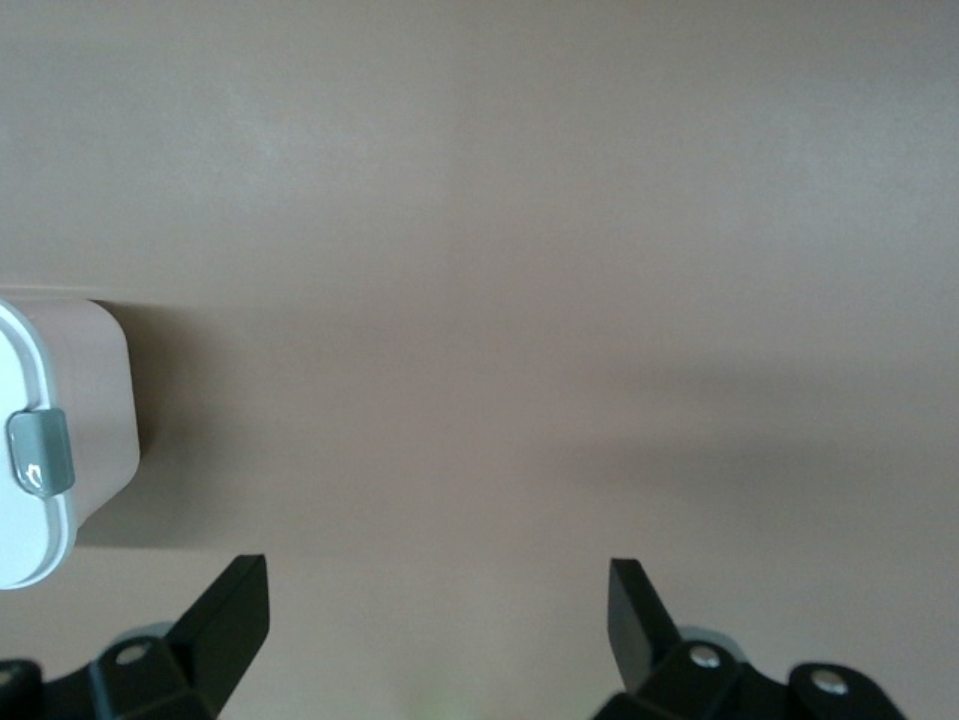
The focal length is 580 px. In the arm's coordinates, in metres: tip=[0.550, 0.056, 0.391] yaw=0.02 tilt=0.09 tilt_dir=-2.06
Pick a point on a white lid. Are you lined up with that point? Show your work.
White lid: at (38, 525)
Spot straight below the gripper: (485, 346)
Gap right in the image ~ -0.332 m
Gap up in the image ~ -0.110 m
Image right, in the arm's axes = (cos(yaw), sin(yaw)) = (cos(0.02), sin(0.02)) = (1.000, 0.020)
Image up, in the arm's axes = (-sin(yaw), cos(yaw)) = (-0.020, 1.000)
Move = gap right * image right + gap up * image up = -0.332 * (1.000, 0.020) + (-0.110) * (-0.020, 1.000) = (-0.330, -0.117) m
New position = tip + move = (0.550, 0.056) + (-0.330, -0.117) = (0.220, -0.061) m
Distance to move = sqrt((-0.330)**2 + (-0.117)**2) = 0.350 m
Lined up (within 0.02 m)? 0.350 >= 0.02, so no
